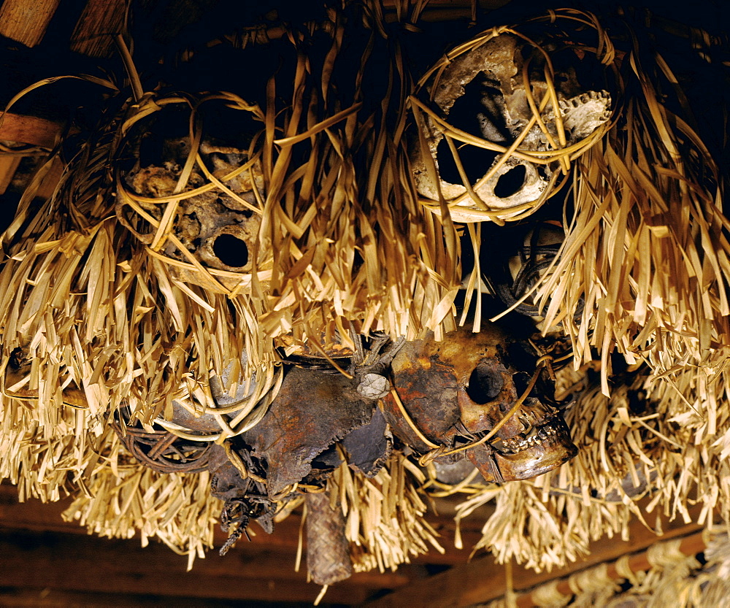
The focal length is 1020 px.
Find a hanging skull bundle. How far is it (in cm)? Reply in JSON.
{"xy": [504, 122], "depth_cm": 88.1}
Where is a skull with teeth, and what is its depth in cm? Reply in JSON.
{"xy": [478, 403], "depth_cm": 102.6}
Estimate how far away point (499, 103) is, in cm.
88.2
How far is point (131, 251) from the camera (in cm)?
94.2
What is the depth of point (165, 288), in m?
0.929
